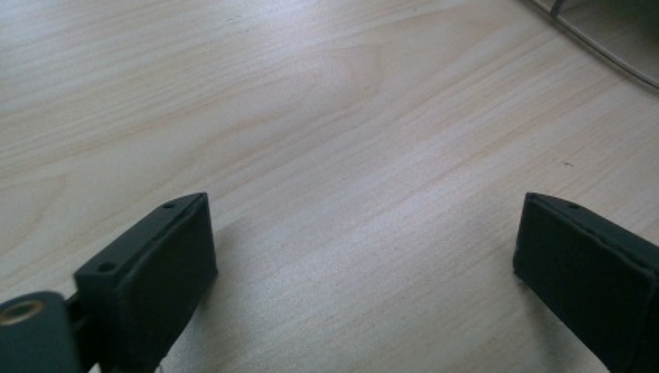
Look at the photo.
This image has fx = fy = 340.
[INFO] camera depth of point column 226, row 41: 14.2 centimeters
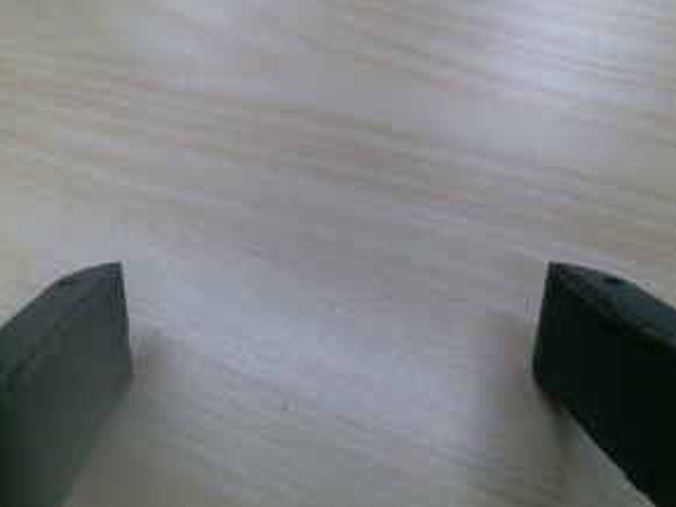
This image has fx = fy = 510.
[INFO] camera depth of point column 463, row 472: 9.8 centimeters
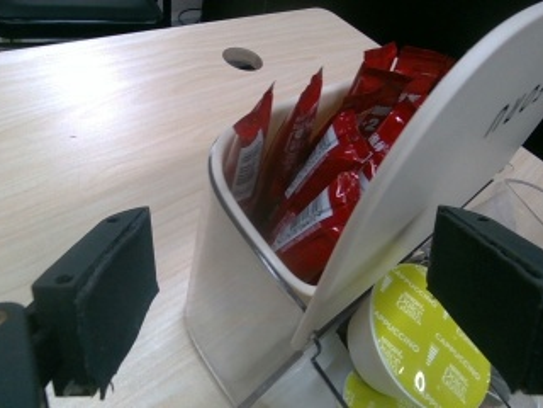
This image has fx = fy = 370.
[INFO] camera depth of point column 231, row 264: 13.3 centimeters
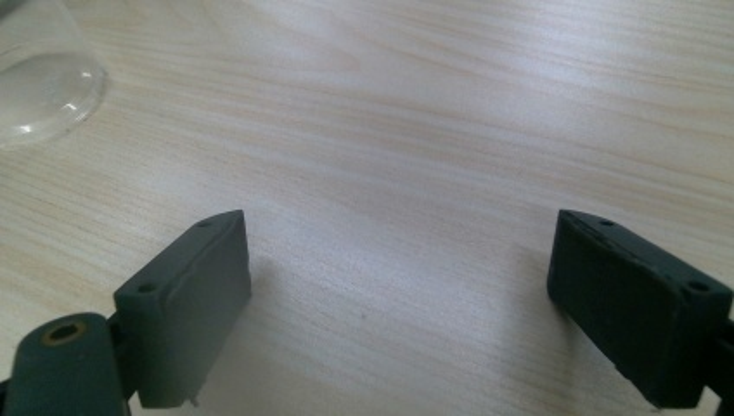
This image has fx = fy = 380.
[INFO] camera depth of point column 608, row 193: 11.9 centimeters
